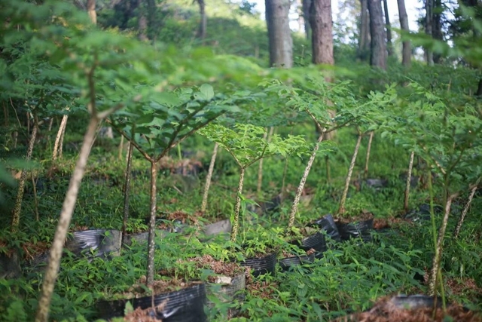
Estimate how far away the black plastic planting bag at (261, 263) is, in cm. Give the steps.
Edge pixels: (241, 264), (276, 257)
True span ≈ 30.5 cm
Apparent span = √((276 − 241)² + (264 − 257)²) = 36 px
Focal length ≈ 460 px
Depth = focal length × true span ÷ apparent span = 460 × 30.5 ÷ 36 = 389.7 cm
